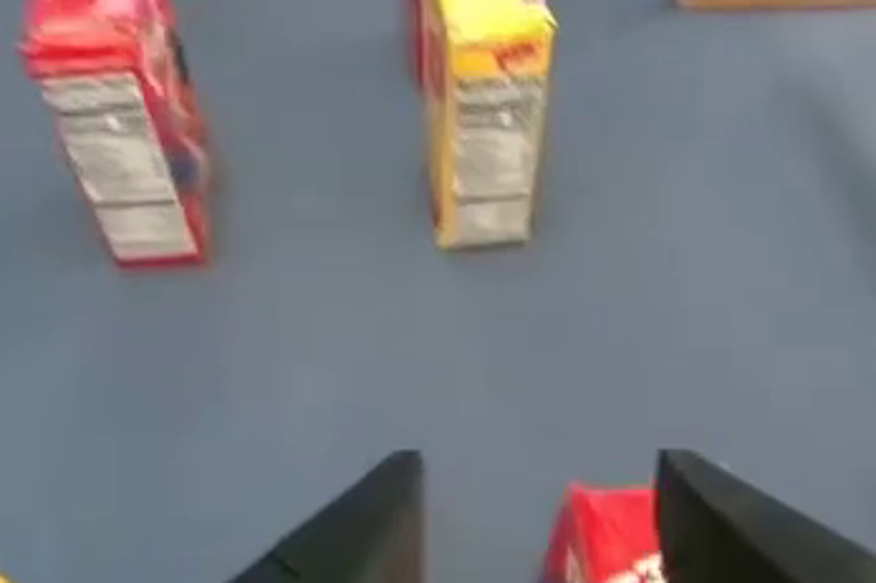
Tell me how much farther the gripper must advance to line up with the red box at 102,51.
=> 0.217 m
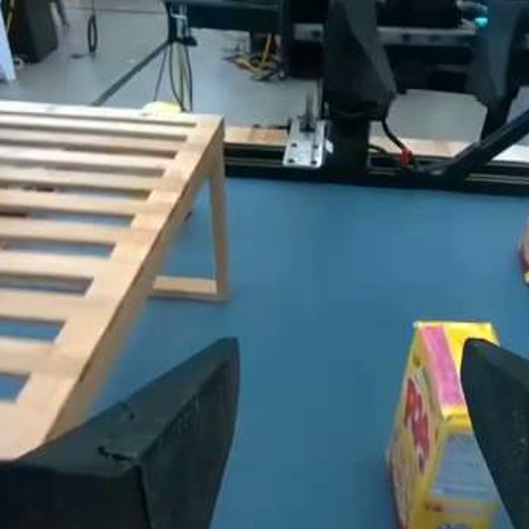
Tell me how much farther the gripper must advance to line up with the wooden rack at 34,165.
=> 0.206 m
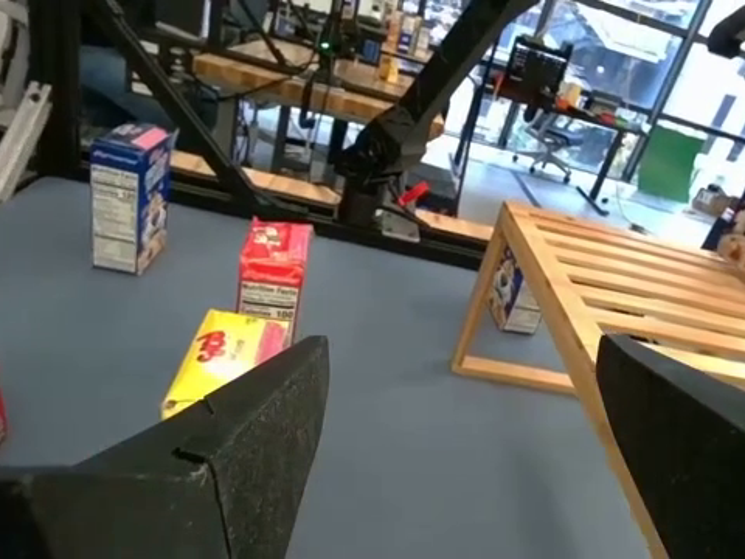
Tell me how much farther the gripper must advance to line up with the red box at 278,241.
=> 0.235 m
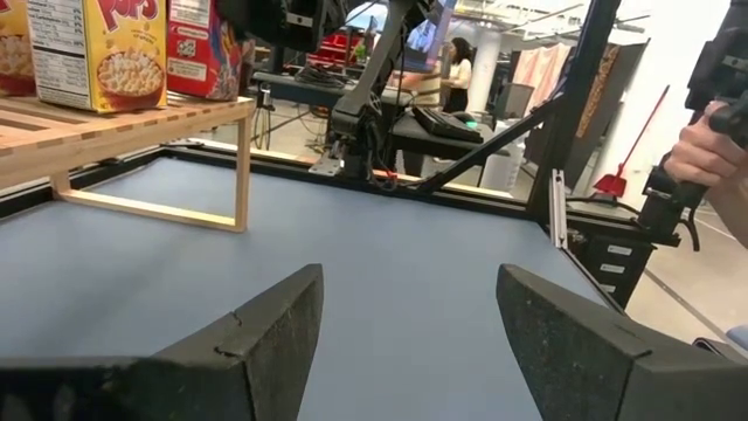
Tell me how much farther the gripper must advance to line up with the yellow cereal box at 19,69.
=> 0.174 m
